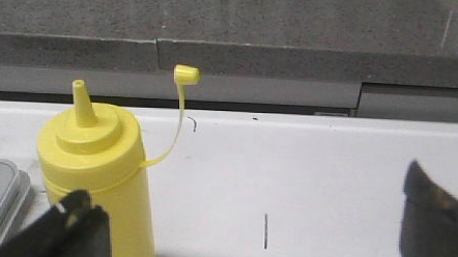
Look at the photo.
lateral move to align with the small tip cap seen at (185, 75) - 3.3 cm left
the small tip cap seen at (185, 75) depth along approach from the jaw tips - 15.0 cm
